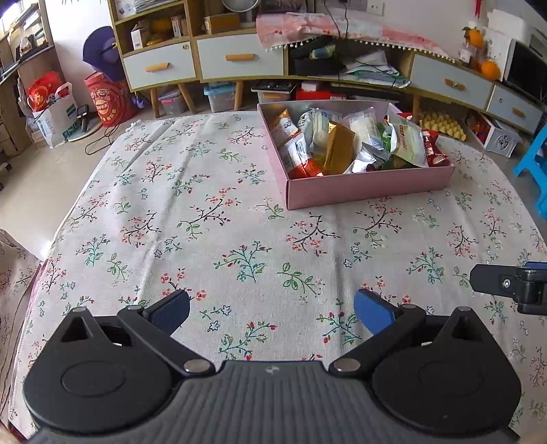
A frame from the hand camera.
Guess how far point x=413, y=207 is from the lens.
Approximately 11.6 inches.
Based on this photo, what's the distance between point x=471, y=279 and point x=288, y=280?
The distance is about 6.3 inches.
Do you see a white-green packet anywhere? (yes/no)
yes
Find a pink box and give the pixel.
x=369, y=188
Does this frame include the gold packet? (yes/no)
yes
